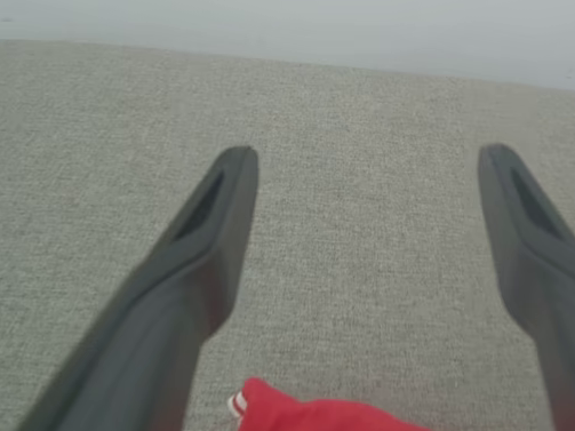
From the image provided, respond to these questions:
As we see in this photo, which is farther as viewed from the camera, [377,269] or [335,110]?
[335,110]

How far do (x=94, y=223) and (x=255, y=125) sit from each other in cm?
12.0

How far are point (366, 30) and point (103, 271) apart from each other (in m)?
0.42

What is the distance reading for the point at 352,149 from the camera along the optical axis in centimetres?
35.8

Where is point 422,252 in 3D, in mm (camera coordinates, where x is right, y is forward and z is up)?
(70, 292, -19)

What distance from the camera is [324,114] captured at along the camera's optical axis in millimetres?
393

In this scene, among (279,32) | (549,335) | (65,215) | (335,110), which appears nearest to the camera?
(549,335)

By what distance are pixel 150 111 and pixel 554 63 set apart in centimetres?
46.3

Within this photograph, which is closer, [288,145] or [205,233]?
[205,233]

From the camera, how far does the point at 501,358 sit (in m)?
0.25

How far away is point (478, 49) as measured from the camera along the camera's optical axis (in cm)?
59.6

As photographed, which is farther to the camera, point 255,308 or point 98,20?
point 98,20

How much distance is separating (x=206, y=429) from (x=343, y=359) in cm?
5.9

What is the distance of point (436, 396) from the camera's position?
0.24 meters

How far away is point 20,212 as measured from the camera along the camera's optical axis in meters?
0.31

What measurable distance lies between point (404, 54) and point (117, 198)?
0.40 metres

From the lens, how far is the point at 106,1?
614 millimetres

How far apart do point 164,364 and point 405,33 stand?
0.58 m

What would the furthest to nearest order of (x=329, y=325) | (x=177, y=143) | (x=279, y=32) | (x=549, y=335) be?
(x=279, y=32)
(x=177, y=143)
(x=329, y=325)
(x=549, y=335)

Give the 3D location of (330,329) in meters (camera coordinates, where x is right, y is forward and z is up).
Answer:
(0.020, 0.261, -0.050)

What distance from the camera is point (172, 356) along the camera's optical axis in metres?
0.08

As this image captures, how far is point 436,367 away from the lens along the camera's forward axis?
0.807 ft

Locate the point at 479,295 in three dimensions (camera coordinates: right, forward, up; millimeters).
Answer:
(93, 272, -40)
